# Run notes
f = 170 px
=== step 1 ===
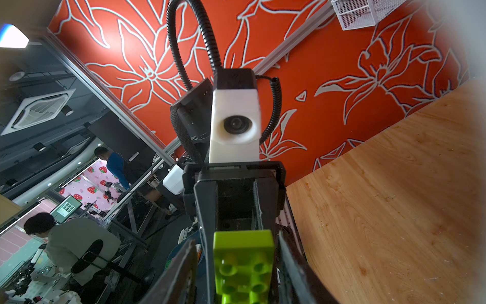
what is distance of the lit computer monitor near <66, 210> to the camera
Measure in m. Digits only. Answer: 2.412
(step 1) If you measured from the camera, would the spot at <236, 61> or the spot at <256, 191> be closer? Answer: spot at <256, 191>
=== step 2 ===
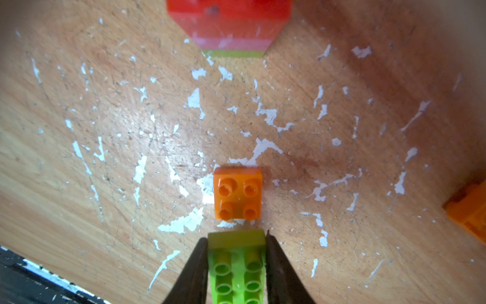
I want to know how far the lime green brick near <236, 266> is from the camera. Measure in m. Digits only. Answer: 0.089
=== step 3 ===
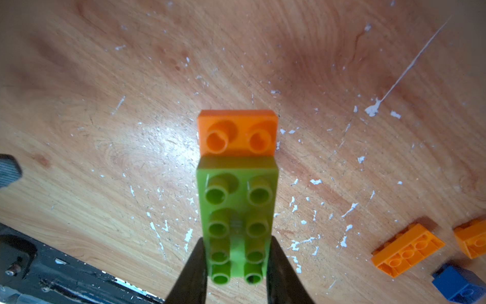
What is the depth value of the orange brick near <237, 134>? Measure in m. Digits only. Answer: 0.070
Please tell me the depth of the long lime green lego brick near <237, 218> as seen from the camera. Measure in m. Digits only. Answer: 0.077
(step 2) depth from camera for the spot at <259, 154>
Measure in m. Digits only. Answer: 0.117
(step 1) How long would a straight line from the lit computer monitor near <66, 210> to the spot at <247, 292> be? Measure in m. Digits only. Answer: 3.529
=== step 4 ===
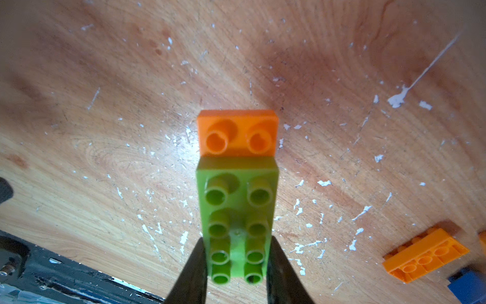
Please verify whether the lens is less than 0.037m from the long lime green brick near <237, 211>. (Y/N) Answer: N
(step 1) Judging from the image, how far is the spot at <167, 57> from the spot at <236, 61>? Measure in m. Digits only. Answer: 0.228
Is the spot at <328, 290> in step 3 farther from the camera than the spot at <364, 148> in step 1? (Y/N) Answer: N
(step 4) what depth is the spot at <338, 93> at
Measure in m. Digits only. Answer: 0.121
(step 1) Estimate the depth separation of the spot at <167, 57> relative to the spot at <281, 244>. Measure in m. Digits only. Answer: 0.460
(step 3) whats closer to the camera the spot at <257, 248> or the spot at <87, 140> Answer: spot at <257, 248>
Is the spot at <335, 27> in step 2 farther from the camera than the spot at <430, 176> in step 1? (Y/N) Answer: N
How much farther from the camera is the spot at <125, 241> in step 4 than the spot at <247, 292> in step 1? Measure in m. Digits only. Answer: 0.105
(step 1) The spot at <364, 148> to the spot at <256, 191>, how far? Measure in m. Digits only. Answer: 0.644
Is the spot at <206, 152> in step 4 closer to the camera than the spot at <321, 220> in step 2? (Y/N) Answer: Y
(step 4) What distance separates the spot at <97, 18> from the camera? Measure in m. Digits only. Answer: 0.101
